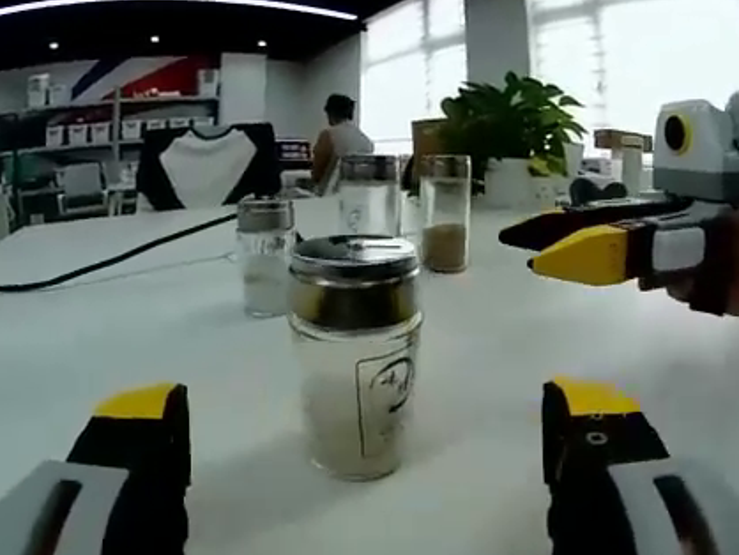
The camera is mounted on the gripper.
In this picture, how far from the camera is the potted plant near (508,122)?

32.7 inches.

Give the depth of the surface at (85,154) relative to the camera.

139.2 inches.

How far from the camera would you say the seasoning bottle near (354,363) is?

4.4 inches.

